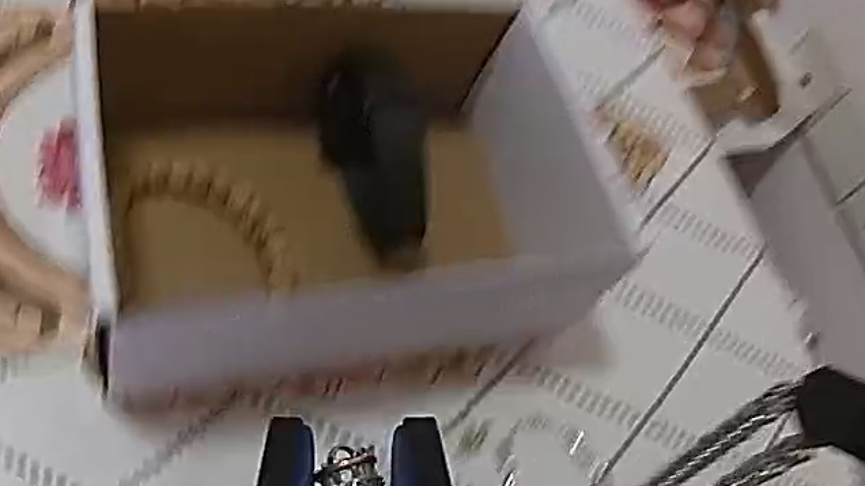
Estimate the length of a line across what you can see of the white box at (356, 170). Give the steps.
Physical size ≈ 13.7 cm
Endpoints: (344, 6), (371, 366)
Size in pixels = √((371 - 344)² + (366 - 6)²) = 361 px
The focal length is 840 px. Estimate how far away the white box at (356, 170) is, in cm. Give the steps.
Depth = focal length · physical size / size in pixels = 840 · 13.7 / 361 = 31.9 cm
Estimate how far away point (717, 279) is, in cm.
37.9
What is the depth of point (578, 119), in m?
0.305
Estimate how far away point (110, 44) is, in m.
0.293
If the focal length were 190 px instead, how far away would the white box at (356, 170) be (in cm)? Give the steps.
Depth = focal length · physical size / size in pixels = 190 · 13.7 / 361 = 7.2 cm
